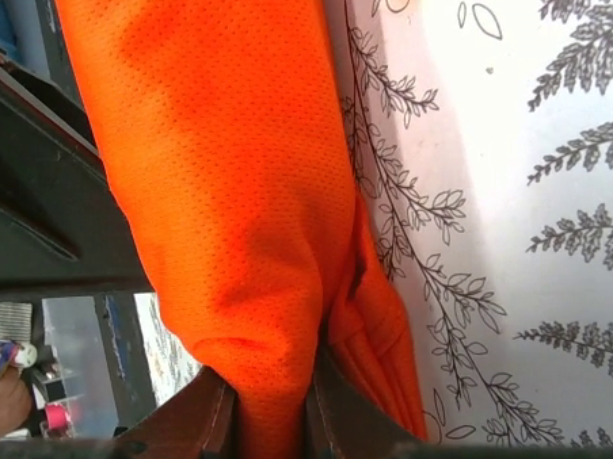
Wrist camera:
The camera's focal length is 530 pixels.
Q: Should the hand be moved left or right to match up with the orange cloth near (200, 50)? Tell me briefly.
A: My answer: left.
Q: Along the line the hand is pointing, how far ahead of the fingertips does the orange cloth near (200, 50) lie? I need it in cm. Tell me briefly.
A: I'd say 1.7 centimeters.
